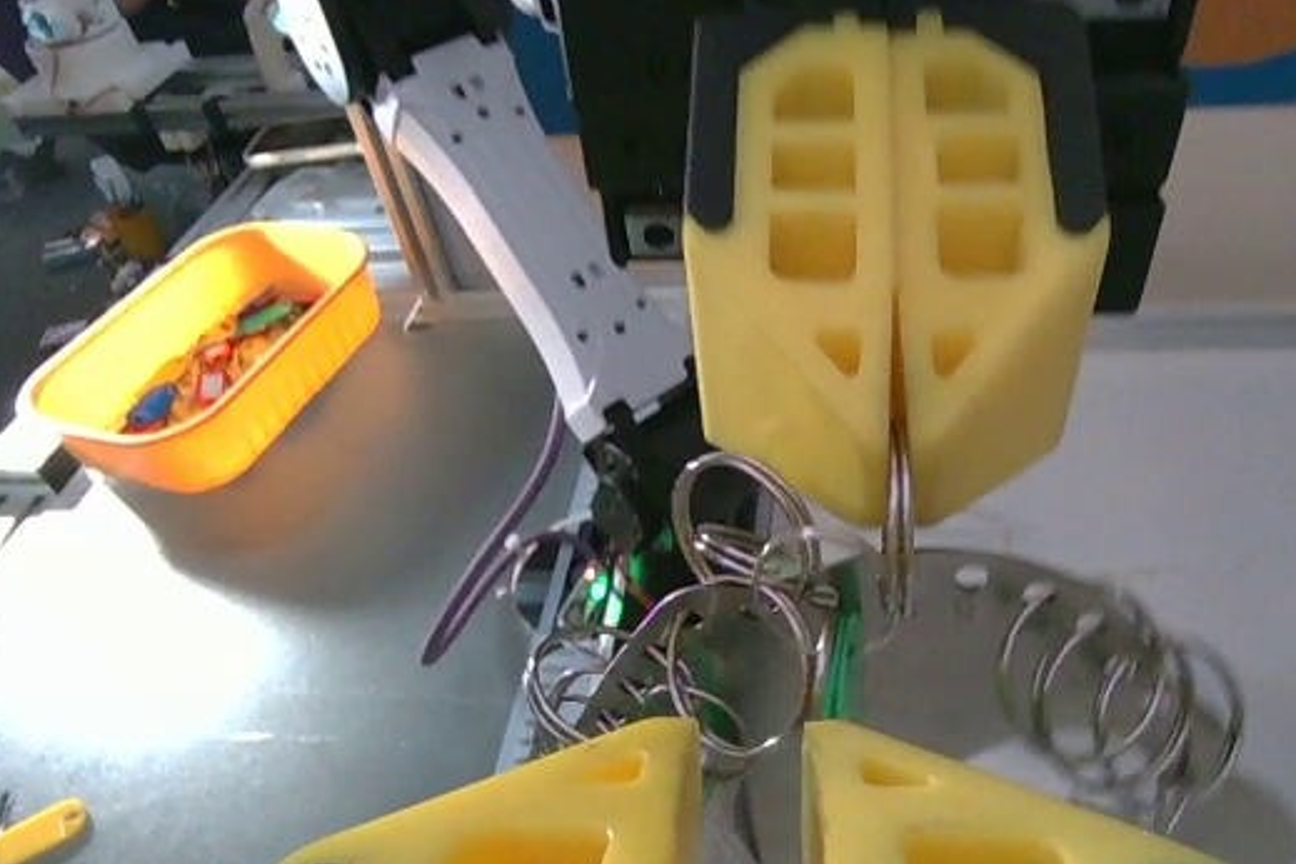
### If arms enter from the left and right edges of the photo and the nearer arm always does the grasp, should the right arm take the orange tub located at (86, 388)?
no

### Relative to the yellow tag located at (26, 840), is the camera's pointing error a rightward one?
yes

